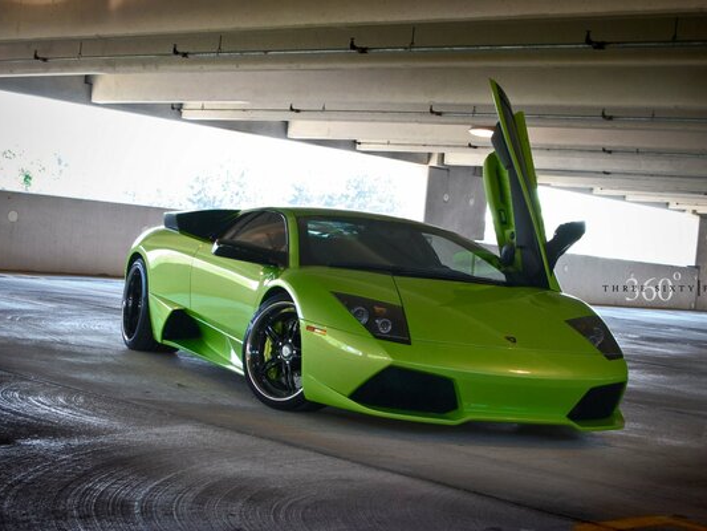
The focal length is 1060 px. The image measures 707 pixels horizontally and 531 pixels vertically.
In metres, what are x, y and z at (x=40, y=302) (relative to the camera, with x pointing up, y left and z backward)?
(-0.39, 3.36, -11.40)

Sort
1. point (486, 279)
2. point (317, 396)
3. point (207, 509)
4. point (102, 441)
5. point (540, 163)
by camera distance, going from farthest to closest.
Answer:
point (540, 163) → point (486, 279) → point (317, 396) → point (102, 441) → point (207, 509)

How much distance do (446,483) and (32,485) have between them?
1.48m

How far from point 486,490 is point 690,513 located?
29.0 inches

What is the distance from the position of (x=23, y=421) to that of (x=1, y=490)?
1144 millimetres

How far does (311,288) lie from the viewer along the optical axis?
17.0 feet

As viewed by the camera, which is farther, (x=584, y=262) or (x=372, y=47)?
(x=584, y=262)

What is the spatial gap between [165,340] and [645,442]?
121 inches

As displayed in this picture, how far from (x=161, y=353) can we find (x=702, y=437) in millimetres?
3590

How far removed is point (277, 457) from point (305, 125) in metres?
23.5

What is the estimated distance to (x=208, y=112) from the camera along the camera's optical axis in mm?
24501

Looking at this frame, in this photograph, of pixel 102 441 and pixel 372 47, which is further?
pixel 372 47

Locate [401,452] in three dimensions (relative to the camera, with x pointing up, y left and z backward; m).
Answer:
(-0.79, -0.20, -4.51)

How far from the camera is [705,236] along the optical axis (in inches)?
1695

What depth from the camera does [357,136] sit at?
2544 centimetres

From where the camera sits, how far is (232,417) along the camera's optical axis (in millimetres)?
5025

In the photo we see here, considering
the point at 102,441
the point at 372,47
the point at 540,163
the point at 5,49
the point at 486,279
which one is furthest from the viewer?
the point at 540,163

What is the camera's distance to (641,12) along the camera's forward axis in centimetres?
1050

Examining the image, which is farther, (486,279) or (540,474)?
(486,279)

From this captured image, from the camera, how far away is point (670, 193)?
106ft

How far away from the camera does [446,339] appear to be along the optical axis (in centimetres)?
492

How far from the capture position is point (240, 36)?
1591cm

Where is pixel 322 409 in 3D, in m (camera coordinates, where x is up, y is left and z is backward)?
(-0.74, 0.16, -5.43)
